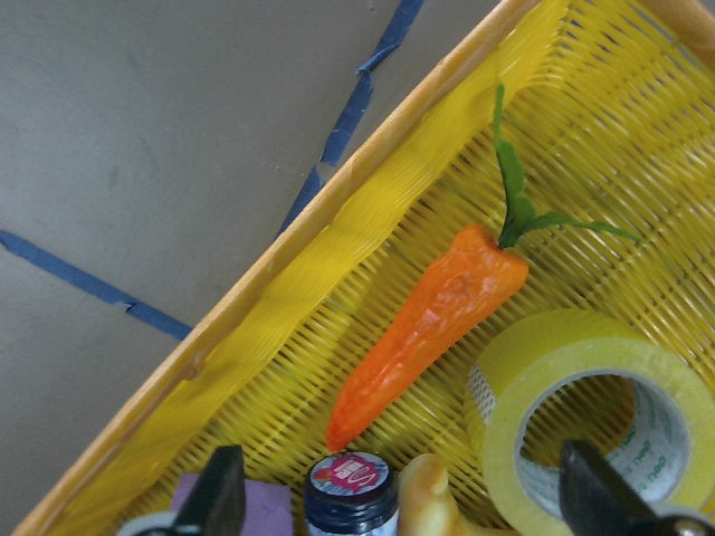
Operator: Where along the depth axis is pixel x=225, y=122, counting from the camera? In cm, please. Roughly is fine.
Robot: ~26 centimeters
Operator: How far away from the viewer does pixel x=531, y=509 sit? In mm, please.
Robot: ~241 millimeters
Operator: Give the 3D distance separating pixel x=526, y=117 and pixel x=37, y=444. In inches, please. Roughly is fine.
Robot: ~13 inches
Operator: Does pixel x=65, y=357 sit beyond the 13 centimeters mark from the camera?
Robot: yes
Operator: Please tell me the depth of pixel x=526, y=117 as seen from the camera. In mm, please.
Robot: ~253 millimeters
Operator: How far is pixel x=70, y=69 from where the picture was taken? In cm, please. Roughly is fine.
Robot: ~26 centimeters
